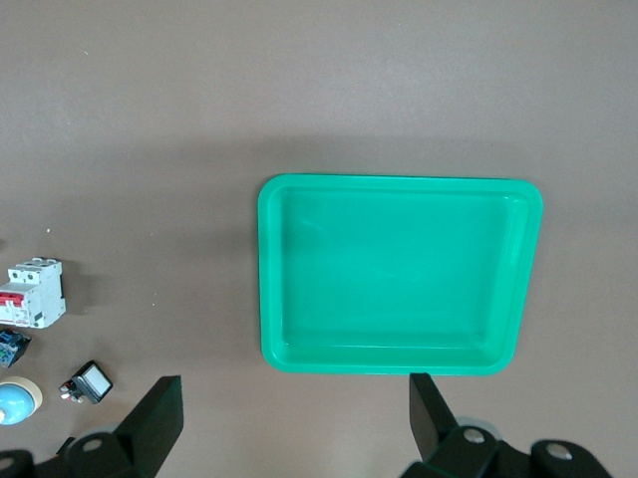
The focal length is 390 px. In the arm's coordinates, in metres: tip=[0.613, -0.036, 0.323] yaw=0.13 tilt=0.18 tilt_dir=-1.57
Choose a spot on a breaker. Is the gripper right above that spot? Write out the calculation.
Breaker: at (32, 301)
Where the gripper would land: (315, 213)
Gap right in the picture ≈ -0.332 m
Gap up in the picture ≈ -0.089 m
Picture right, in the arm's axes = (cos(yaw), sin(yaw)) = (cos(0.13), sin(0.13)) = (0.992, 0.130)
Picture up, in the arm's axes = (-sin(yaw), cos(yaw)) = (-0.130, 0.992)
Move = gap right × picture right + gap up × picture up = -0.332 × (0.992, 0.130) + (-0.089) × (-0.130, 0.992) = (-0.318, -0.131) m
Goal = tip + move = (0.613, -0.036) + (-0.318, -0.131) = (0.295, -0.167) m
Length of the move = √((-0.318)² + (-0.131)²) = 0.344 m
Lined up (within 0.02 m)? 0.344 ≥ 0.02, so no
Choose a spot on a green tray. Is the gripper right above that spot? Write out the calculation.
Green tray: at (393, 274)
Where the gripper would land: (315, 213)
Gap right in the picture ≈ 0.099 m
Gap up in the picture ≈ -0.082 m
Picture right, in the arm's axes = (cos(yaw), sin(yaw)) = (cos(0.13), sin(0.13)) = (0.992, 0.130)
Picture up, in the arm's axes = (-sin(yaw), cos(yaw)) = (-0.130, 0.992)
Move = gap right × picture right + gap up × picture up = 0.099 × (0.992, 0.130) + (-0.082) × (-0.130, 0.992) = (0.109, -0.068) m
Goal = tip + move = (0.613, -0.036) + (0.109, -0.068) = (0.722, -0.104) m
Length of the move = √(0.109² + (-0.068)²) = 0.128 m
Lined up (within 0.02 m)? 0.128 ≥ 0.02, so no
